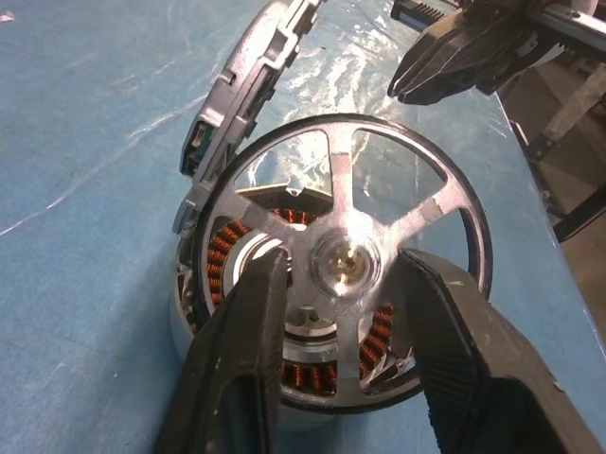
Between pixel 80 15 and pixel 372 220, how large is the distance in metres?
0.304

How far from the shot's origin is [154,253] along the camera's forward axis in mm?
161

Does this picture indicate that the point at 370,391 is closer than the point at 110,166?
Yes

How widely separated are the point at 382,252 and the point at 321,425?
3.02 inches

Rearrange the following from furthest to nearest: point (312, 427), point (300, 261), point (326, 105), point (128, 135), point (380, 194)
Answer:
1. point (326, 105)
2. point (380, 194)
3. point (128, 135)
4. point (312, 427)
5. point (300, 261)

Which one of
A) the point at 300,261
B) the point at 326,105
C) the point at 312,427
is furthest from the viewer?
the point at 326,105

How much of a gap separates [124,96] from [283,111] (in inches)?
4.28

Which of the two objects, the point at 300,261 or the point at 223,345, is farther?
the point at 300,261

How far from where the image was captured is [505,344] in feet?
0.196

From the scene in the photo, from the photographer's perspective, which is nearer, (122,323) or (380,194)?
(122,323)

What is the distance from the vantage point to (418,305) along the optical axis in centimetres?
8.0

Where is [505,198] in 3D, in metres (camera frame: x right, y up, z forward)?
(0.158, 0.025, 0.293)

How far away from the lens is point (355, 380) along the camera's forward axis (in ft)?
0.313

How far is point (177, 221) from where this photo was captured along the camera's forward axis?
105 millimetres

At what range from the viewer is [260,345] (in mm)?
61

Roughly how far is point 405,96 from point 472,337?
0.121 metres

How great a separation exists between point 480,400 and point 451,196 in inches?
2.30

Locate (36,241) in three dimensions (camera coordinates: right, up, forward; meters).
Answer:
(-0.108, -0.005, 0.147)

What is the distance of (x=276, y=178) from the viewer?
22.1 cm

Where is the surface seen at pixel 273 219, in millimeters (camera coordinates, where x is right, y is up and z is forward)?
(-9, 3, 98)

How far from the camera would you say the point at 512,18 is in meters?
0.166

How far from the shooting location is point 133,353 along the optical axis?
13.1cm

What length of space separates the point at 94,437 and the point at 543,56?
24.0 centimetres
